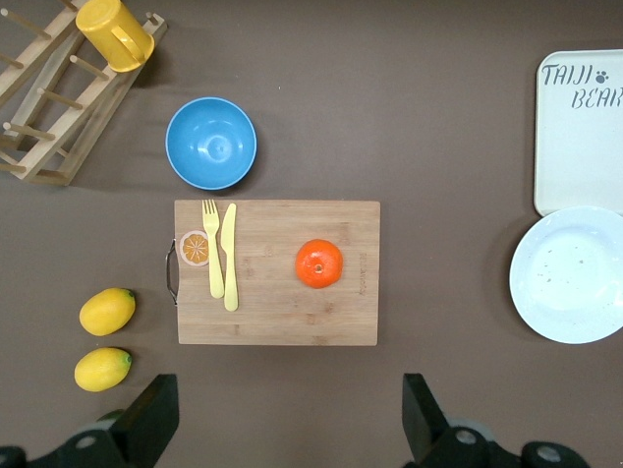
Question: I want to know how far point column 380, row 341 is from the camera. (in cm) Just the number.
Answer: 63.5

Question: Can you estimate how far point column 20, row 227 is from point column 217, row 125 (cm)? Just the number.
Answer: 37.0

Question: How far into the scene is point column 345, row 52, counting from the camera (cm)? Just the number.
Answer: 60.1

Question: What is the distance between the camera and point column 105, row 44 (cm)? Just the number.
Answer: 50.6

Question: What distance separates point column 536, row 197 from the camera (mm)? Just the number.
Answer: 613

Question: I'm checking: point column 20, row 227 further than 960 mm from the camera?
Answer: no

